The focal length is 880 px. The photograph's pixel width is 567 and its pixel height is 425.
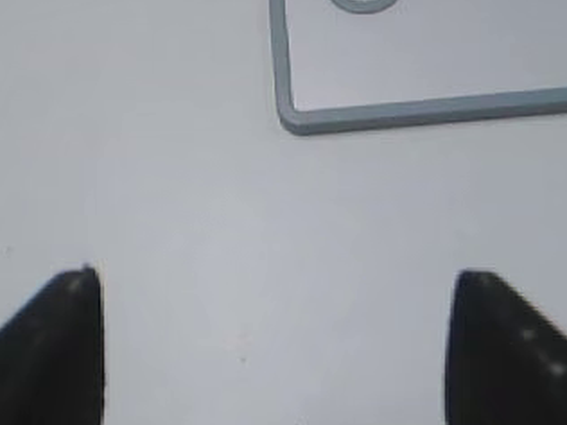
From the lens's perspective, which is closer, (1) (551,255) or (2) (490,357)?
(2) (490,357)

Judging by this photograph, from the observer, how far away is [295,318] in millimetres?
384

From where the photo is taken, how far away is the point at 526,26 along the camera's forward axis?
1.355 feet

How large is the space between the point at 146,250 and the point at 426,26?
17.0 cm

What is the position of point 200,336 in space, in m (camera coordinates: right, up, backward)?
(-0.036, -0.052, -0.385)

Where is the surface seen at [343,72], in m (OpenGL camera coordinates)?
(0.029, 0.066, -0.414)

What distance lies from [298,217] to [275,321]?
4.7 cm

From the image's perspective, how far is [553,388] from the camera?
91mm

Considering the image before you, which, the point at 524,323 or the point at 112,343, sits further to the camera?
the point at 112,343

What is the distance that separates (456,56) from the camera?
0.411 meters

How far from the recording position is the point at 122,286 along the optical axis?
15.57 inches

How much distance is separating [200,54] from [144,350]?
0.144 meters

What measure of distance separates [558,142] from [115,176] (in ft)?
0.665

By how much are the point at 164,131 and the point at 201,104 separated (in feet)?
0.073

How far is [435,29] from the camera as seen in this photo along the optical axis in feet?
1.371

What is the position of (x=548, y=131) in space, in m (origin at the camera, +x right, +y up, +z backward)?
(0.119, 0.037, -0.399)

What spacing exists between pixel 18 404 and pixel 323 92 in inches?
13.27

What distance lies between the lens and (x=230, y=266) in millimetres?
394

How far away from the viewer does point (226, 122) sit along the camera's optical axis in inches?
16.35

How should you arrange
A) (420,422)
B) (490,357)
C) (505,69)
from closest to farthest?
1. (490,357)
2. (420,422)
3. (505,69)

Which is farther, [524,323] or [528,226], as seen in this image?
[528,226]

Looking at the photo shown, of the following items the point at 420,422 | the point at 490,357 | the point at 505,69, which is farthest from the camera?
the point at 505,69

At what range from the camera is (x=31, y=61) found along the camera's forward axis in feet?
1.434
